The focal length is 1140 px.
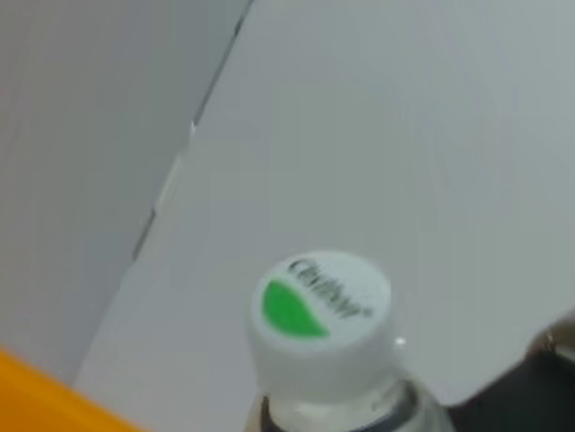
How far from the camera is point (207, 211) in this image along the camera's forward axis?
91.4 cm

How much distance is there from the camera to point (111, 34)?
744mm

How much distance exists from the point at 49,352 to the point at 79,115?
0.207 m

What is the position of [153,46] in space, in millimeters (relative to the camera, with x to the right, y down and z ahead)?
(-95, -120, 805)

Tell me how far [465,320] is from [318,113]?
197 mm

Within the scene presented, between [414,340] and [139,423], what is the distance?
229 mm

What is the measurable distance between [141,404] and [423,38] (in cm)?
36.3

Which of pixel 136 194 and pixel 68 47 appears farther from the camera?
pixel 136 194

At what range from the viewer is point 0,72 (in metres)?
0.649

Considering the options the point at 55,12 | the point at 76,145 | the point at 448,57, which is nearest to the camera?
the point at 55,12

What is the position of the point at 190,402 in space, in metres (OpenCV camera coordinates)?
(-0.076, 0.147, 0.897)

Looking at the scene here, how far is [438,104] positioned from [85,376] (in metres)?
0.356

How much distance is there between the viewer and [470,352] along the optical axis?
84.4 centimetres

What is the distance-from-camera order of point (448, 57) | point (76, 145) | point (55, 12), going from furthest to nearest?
point (448, 57)
point (76, 145)
point (55, 12)

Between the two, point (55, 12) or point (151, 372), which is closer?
point (55, 12)

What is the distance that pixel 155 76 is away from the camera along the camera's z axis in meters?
0.827

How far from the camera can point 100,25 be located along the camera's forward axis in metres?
0.727

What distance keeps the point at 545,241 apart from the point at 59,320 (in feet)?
1.198

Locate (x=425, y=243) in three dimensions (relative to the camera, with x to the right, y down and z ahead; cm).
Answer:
(10.4, 2.1, 86.4)

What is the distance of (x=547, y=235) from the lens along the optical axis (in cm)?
84.1

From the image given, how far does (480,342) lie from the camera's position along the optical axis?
2.766 ft

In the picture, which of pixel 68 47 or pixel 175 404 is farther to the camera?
pixel 175 404

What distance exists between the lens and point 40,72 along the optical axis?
2.252ft
